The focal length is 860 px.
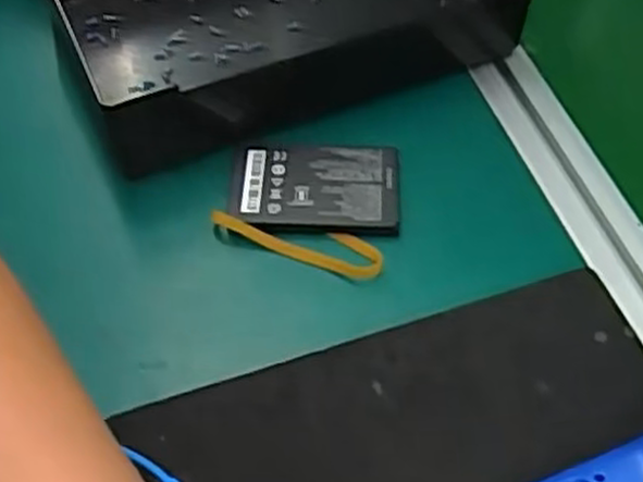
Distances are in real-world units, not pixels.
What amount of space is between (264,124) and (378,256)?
0.382 ft

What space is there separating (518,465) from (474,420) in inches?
1.09

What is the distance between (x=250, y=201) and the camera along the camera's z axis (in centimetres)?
45.7

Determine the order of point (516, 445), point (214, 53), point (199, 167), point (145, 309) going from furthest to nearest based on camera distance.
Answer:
point (214, 53) → point (199, 167) → point (145, 309) → point (516, 445)

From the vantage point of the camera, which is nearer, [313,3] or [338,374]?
[338,374]

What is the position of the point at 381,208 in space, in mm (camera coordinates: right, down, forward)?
(32, -17, 454)

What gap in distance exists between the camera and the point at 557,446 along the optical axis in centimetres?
37.2

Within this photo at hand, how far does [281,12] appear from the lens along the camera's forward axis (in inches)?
21.44

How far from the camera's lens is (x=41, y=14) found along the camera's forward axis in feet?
1.81

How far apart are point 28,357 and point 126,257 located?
12.4cm

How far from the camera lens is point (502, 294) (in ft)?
1.38

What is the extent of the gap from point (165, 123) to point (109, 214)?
0.219ft

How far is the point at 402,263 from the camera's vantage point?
0.44 m

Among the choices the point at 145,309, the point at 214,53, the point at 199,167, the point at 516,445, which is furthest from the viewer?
the point at 214,53

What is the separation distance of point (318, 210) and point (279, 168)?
1.33 inches

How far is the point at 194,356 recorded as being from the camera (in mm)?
403

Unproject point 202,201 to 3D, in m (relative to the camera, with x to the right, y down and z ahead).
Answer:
(-0.062, -0.020, 0.459)

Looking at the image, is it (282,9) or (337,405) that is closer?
(337,405)

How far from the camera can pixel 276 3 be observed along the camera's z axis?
54.6 centimetres

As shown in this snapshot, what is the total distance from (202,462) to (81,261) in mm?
132

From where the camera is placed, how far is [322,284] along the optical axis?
0.43 m

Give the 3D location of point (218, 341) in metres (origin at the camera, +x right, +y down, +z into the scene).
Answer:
(-0.049, 0.048, 0.410)

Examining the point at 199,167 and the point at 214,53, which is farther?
the point at 214,53
